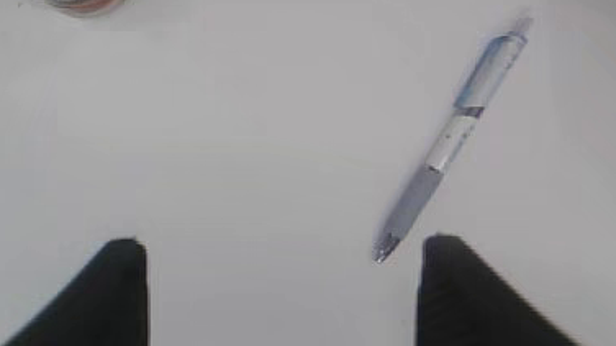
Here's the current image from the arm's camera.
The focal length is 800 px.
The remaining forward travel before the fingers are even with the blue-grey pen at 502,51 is 297mm.
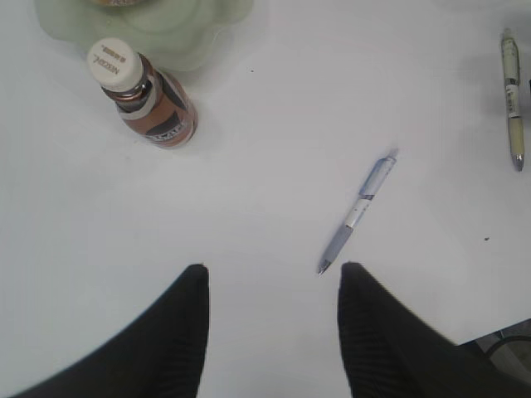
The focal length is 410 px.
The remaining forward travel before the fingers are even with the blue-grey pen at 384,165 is 292mm.
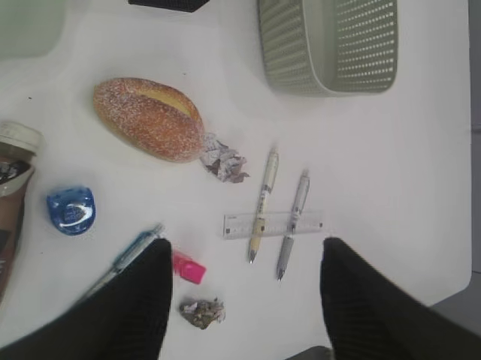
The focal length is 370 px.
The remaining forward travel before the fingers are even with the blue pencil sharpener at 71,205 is 186mm.
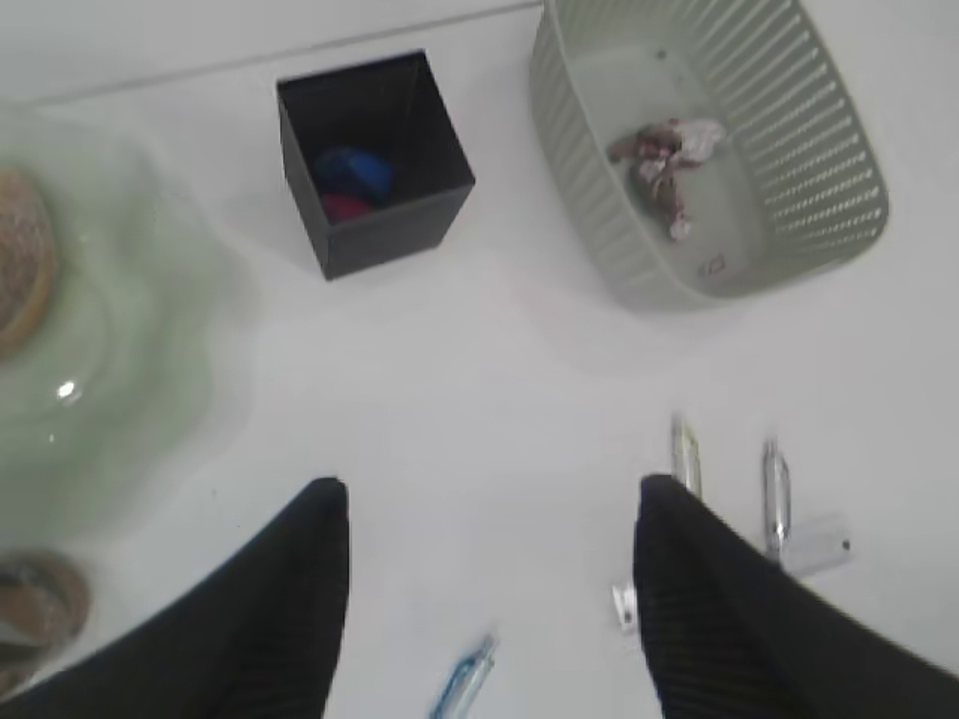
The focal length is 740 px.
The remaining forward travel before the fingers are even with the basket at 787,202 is 365mm.
